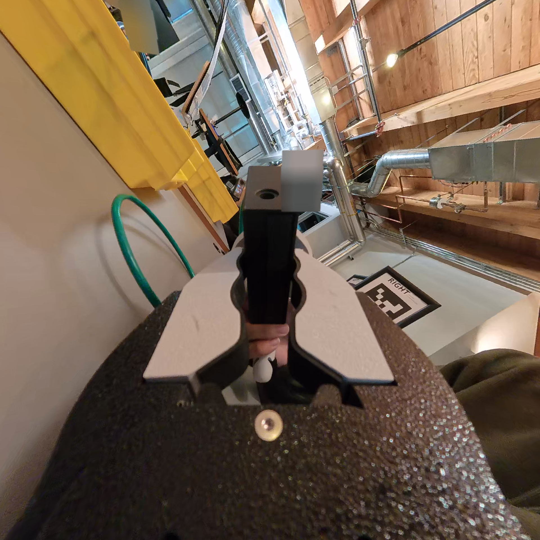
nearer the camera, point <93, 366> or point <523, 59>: point <93, 366>
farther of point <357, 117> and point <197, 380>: point <357, 117>
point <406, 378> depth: 6.2 centimeters
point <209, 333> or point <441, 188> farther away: point <441, 188>
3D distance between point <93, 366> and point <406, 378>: 13.8 centimeters
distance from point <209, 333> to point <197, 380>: 1.6 centimeters
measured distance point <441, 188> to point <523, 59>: 148.4 centimeters
